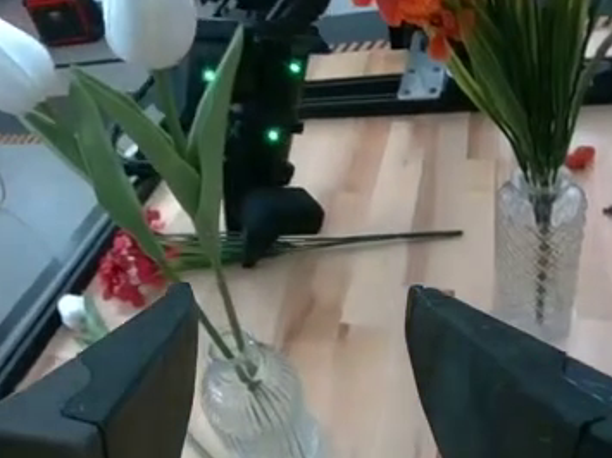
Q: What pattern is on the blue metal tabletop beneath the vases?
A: The tabletop isn't blue metal; it is light-colored wood with a striped, pieced-together grain.
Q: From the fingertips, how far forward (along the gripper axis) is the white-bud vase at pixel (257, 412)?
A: approximately 168mm
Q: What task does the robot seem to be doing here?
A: It seems to be arranging artificial flowers in vases.
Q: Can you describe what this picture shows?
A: Between two dark gripper fingers, a wooden work surface holds a clear vase of white tulips and another of orange flowers, with loose red flowers lying on the table and a black robot arm with green lights behind them.
